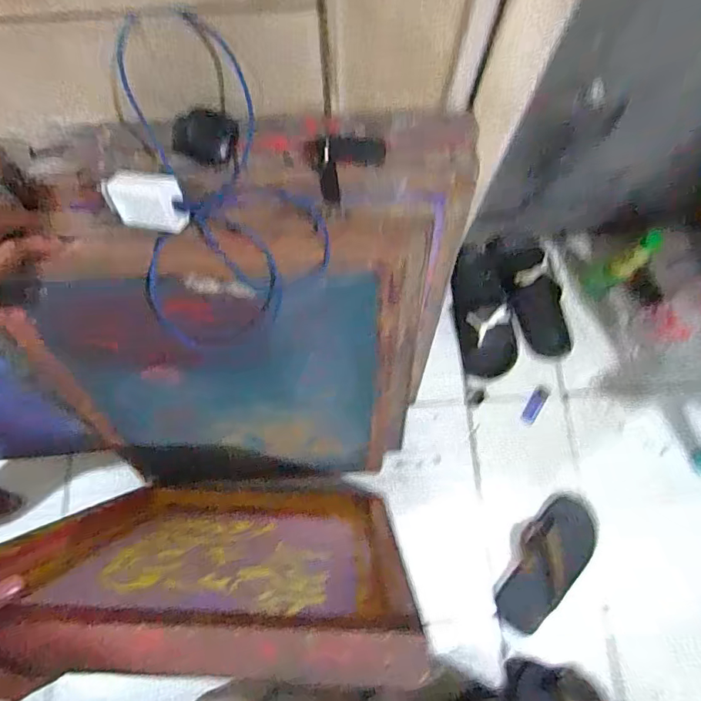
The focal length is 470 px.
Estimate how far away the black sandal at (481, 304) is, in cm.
99.9
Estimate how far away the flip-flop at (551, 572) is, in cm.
88.3
